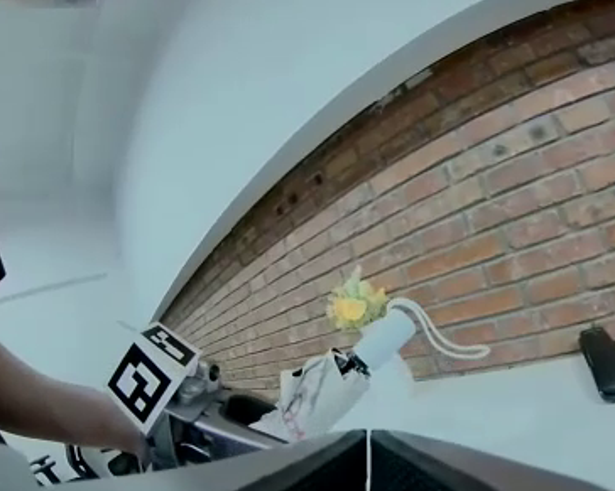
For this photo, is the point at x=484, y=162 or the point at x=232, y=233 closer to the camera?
The point at x=484, y=162.
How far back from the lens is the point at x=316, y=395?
7.8 inches.
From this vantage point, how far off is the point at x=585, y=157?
11.3 inches.
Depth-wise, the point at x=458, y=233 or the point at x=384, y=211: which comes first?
The point at x=458, y=233.
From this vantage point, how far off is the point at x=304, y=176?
30.6 inches.
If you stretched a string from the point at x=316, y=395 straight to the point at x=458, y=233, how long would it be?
17.3 inches.
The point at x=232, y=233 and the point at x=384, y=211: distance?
27.6 inches.
